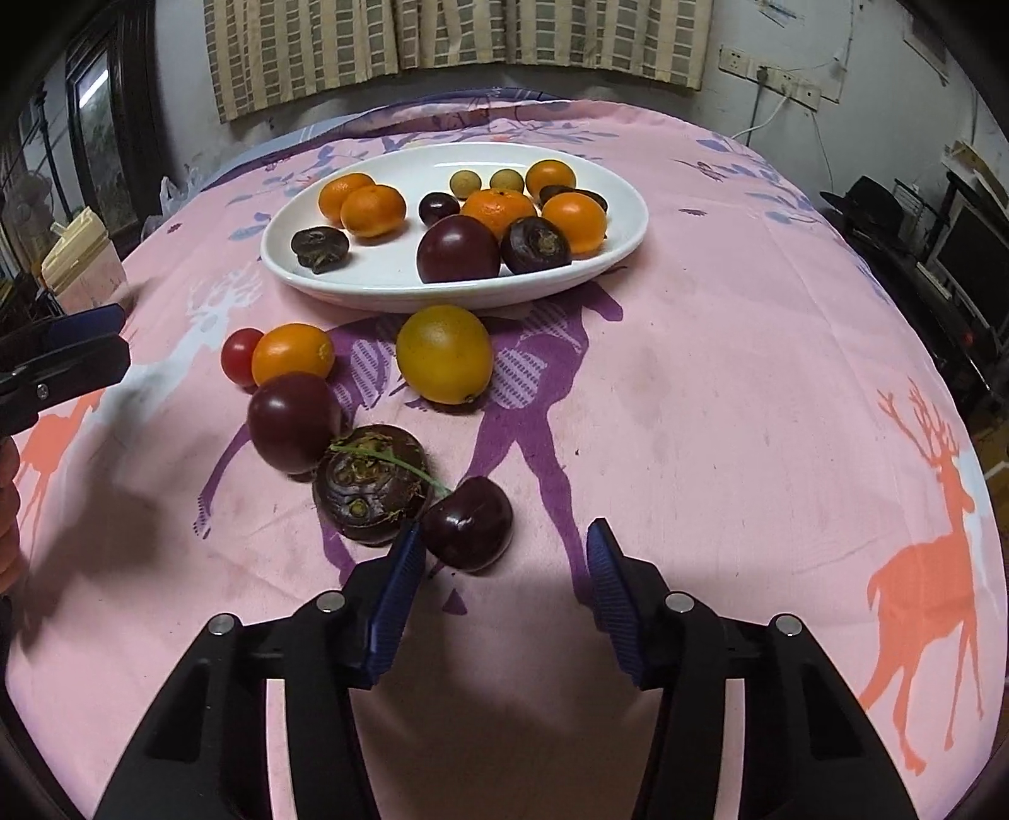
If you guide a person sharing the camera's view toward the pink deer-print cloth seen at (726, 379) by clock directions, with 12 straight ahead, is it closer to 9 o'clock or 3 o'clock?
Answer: 3 o'clock.
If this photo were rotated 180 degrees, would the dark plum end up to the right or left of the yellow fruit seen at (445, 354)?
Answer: Right.
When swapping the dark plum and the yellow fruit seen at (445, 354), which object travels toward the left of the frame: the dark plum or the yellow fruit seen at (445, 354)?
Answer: The yellow fruit.
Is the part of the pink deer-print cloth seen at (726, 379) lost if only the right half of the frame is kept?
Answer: No.
